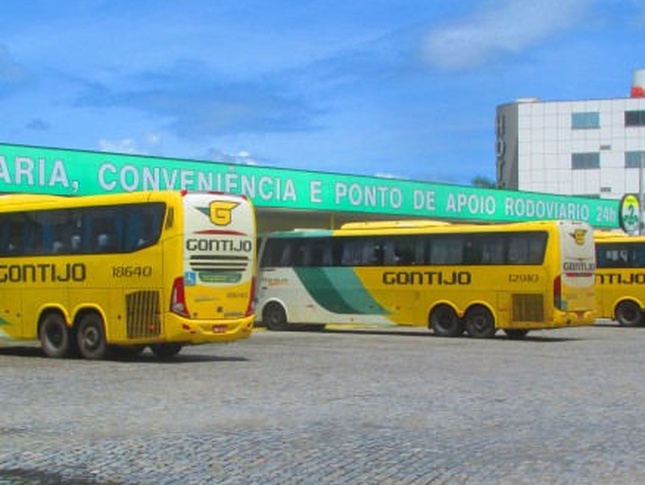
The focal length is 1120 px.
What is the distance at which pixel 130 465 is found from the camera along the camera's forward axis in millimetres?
9485

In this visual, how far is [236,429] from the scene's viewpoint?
448 inches

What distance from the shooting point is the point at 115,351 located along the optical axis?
22811 mm

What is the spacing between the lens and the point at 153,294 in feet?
65.2

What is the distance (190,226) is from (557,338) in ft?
45.8

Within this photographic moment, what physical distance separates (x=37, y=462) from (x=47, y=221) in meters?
12.6

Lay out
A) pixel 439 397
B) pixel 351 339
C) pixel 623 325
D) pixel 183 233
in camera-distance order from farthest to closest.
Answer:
pixel 623 325
pixel 351 339
pixel 183 233
pixel 439 397

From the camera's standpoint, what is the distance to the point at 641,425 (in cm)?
1196

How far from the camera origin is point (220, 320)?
20.2m

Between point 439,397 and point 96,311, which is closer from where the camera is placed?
point 439,397

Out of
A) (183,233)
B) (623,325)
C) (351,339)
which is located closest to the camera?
(183,233)

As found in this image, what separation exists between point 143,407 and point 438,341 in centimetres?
1548

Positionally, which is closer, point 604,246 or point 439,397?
point 439,397

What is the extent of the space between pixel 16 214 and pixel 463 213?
22.2 meters

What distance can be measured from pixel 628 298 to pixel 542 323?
34.1 feet

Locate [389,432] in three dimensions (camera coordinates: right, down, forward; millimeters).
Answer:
(675, 1914, 11302)

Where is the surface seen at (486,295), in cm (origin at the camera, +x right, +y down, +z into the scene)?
(429, 139, 2948)

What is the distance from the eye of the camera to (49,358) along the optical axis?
21.4m

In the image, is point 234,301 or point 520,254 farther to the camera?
point 520,254

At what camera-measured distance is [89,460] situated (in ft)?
31.7

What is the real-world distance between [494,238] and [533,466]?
20233 mm

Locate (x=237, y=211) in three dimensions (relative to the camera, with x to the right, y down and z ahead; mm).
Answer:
(-1559, -569, 20628)

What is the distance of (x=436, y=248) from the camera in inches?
1202
